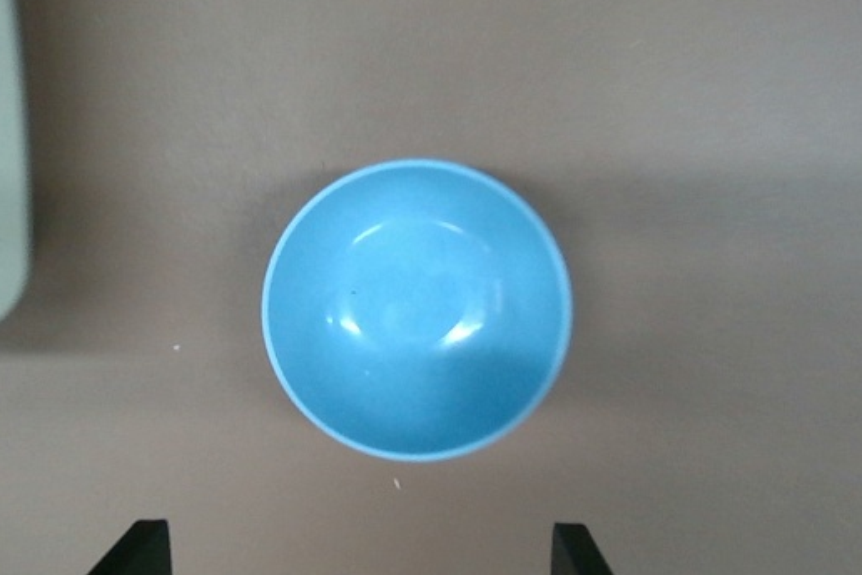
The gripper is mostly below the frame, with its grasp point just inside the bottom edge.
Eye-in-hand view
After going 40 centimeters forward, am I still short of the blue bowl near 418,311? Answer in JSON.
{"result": false}

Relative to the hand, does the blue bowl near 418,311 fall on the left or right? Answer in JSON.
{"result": "right"}

